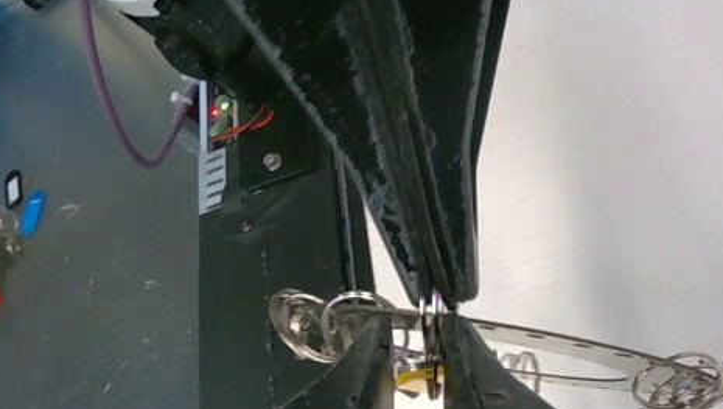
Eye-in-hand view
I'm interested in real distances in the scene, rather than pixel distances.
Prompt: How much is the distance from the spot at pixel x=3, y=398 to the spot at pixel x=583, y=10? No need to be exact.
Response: 58 cm.

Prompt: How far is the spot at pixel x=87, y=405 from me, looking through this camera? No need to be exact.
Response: 56 cm.

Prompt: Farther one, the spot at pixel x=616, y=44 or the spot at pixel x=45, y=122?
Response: The spot at pixel x=45, y=122.

